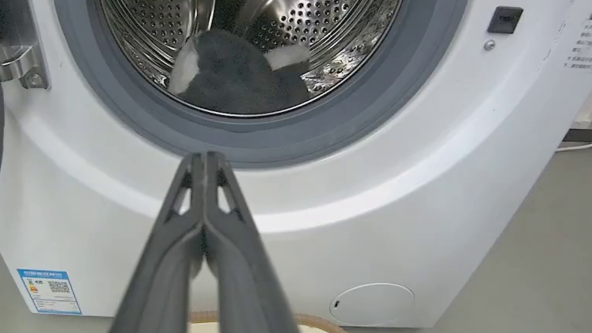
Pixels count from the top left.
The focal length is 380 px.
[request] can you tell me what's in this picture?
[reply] a grey gripper is in front of an open white front-loading washing machine with a soft grey and white item inside its metal drum.
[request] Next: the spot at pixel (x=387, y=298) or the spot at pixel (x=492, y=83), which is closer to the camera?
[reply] the spot at pixel (x=492, y=83)
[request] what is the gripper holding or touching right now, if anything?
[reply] it doesn't seem to be holding anything, its fingers are closed together and empty.
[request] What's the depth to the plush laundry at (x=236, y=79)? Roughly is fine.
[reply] 47 centimetres
